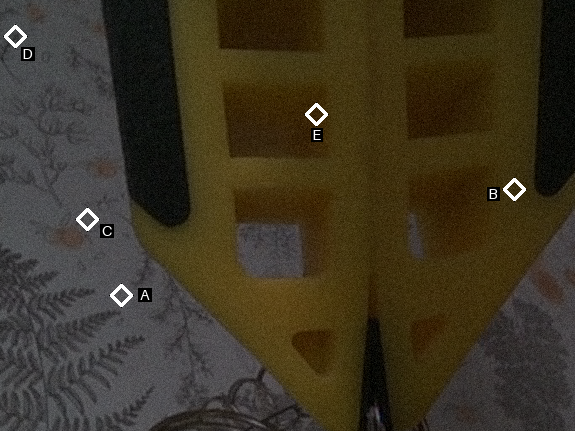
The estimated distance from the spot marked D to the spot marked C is 15.9 centimeters.
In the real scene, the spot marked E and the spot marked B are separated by 2.5 centimeters, point to point.
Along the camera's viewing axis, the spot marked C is 39.4 centimeters out.
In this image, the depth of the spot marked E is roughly 7.5 centimeters.
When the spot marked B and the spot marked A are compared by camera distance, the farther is the spot marked A.
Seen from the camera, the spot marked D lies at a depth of 46.8 centimeters.
